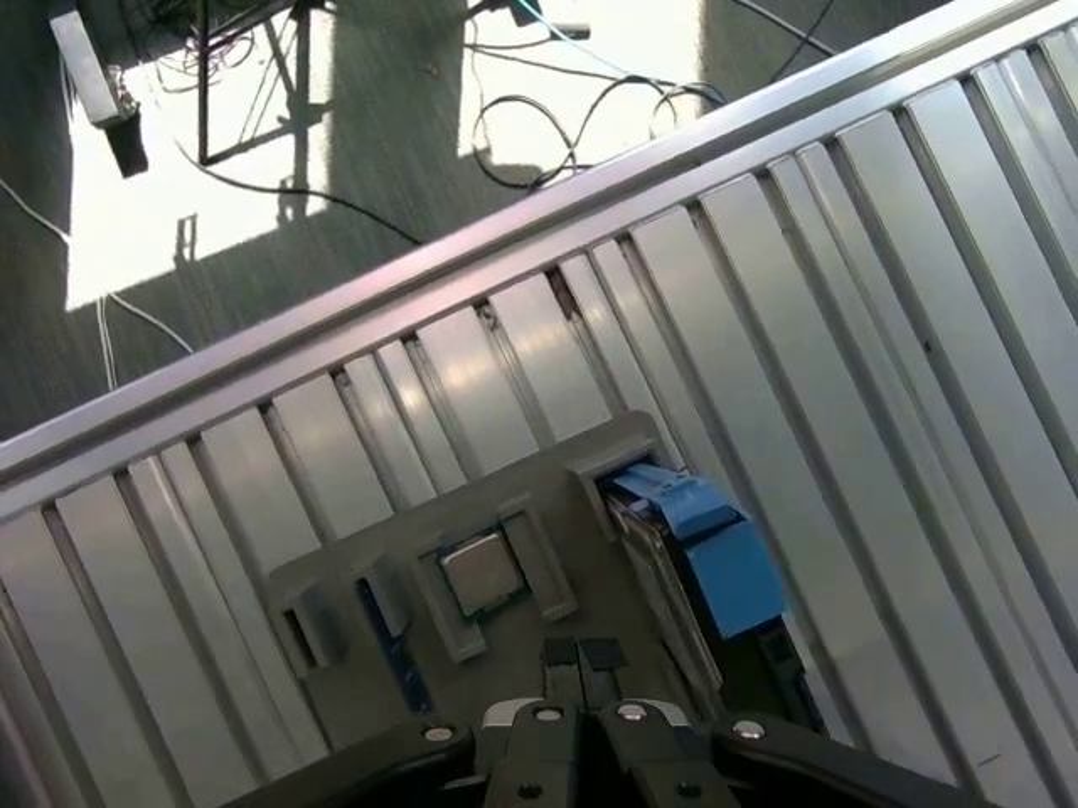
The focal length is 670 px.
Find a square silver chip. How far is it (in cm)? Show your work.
Location: (484, 578)
Edge pixels: (468, 543), (497, 605)
Span in the image = sqrt((497 - 468)^2 + (605 - 543)^2) = 68 px
Real span ≈ 3.3 cm
Depth = focal length * real span / span in the image = 670 * 3.3 / 68 = 32.5 cm
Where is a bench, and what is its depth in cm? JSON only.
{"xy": [876, 303], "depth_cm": 34.3}
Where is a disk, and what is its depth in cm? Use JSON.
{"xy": [683, 558], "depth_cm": 17.8}
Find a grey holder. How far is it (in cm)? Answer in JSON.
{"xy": [539, 480], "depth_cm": 32.7}
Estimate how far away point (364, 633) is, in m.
0.323
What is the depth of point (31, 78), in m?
1.176
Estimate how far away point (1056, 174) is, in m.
0.345
